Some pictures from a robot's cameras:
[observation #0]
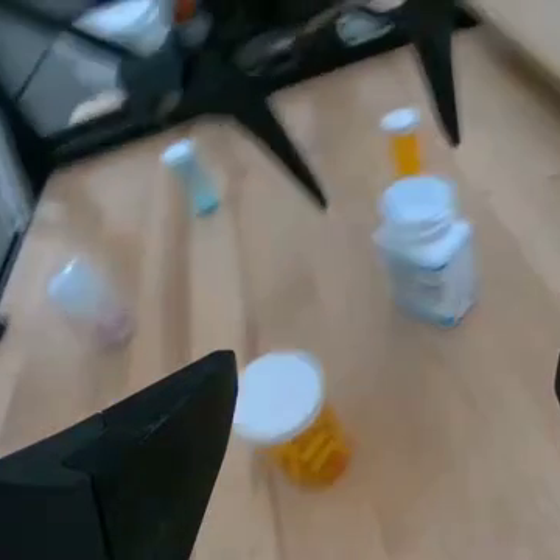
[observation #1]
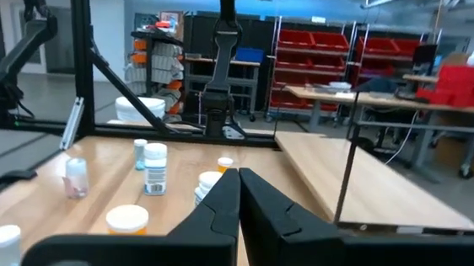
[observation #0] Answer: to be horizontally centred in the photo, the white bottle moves left.
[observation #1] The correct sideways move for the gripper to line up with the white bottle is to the left.
